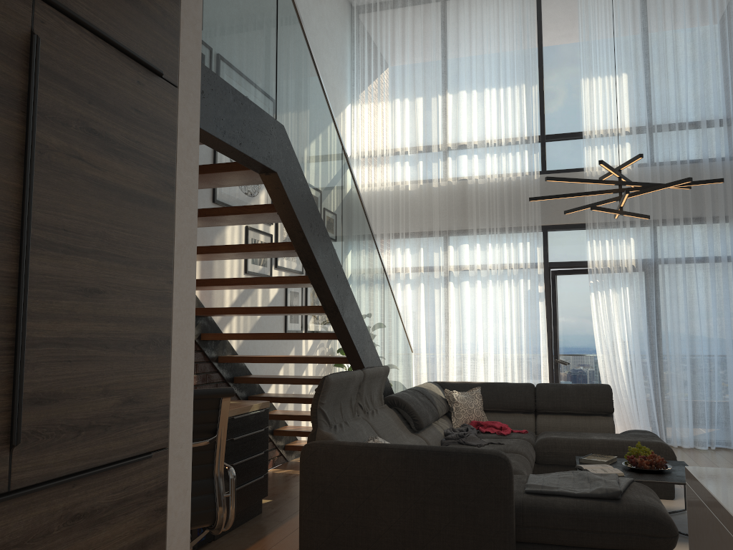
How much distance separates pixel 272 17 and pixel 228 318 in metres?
2.53

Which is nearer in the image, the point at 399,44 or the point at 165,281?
the point at 165,281

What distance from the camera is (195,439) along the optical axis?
2478 mm

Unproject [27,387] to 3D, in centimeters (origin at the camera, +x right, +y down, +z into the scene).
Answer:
(-77, 26, 145)

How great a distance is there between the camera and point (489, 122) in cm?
763

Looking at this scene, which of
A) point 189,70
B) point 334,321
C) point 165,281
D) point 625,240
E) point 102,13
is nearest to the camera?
point 102,13

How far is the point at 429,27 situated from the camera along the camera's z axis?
8.01 m

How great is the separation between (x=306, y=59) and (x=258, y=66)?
2.27 feet

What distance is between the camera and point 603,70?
733 cm

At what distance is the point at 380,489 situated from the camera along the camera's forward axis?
3086 millimetres

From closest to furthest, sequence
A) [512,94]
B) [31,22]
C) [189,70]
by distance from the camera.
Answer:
[31,22] < [189,70] < [512,94]

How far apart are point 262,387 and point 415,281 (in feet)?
8.91

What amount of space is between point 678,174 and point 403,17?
3845 mm

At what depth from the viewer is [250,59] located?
3028 mm

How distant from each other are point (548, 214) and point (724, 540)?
6481 mm

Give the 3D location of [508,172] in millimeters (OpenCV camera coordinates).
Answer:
(1696, -1217, 7577)

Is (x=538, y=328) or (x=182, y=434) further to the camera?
(x=538, y=328)

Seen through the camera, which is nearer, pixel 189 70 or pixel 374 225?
pixel 189 70

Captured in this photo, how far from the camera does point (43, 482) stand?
4.93ft

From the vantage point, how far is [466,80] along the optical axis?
7.76m

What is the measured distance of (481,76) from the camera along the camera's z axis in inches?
302

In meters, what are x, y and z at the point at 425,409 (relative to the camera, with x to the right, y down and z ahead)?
(0.44, 1.01, 4.78)

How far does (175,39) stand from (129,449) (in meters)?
1.29
